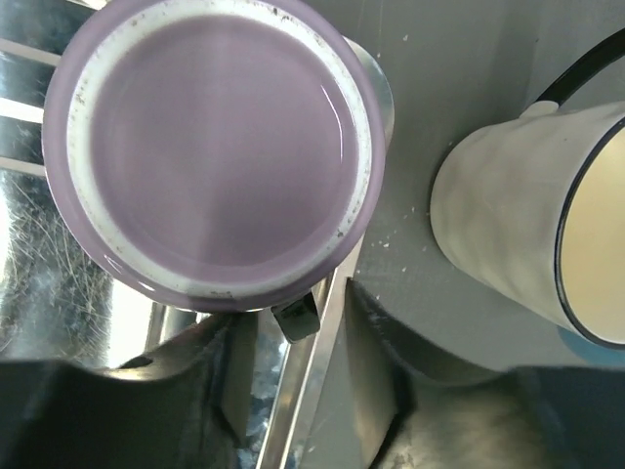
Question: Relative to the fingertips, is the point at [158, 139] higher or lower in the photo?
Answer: higher

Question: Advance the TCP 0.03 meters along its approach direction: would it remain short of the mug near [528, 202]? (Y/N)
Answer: N

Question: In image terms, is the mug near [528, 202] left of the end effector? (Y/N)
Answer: N

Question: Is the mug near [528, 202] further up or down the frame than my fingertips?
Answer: up

